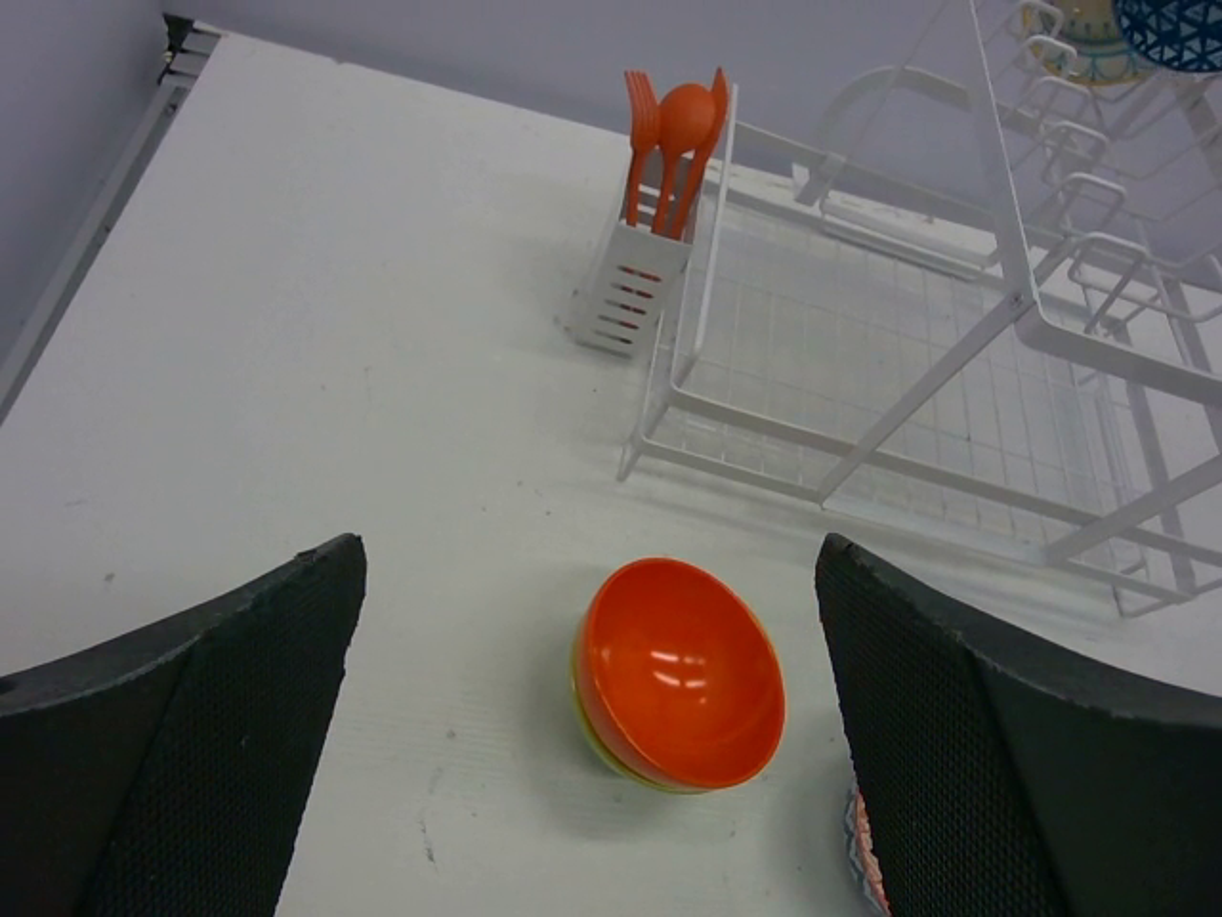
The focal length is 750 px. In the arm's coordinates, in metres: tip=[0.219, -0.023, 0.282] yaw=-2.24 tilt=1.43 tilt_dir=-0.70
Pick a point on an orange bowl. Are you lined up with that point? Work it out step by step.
Orange bowl: pixel (680, 692)
Spot straight below the gripper: (465, 807)
Offset right in the image ≈ 0.100 m
Offset up in the image ≈ 0.052 m
Image right, in the arm's axes = (cos(yaw), sin(yaw)) = (cos(-2.24), sin(-2.24)) = (-0.620, -0.784)
Image up, in the arm's axes = (-sin(yaw), cos(yaw)) = (0.784, -0.620)
Move = offset right × image right + offset up × image up = 0.100 × (-0.620, -0.784) + 0.052 × (0.784, -0.620) = (-0.021, -0.111) m
Target = tip + move = (0.219, -0.023) + (-0.021, -0.111) = (0.198, -0.134) m
Length of the move = √((-0.021)² + (-0.111)²) = 0.113 m
Lined up (within 0.02 m)? 0.113 ≥ 0.02, so no
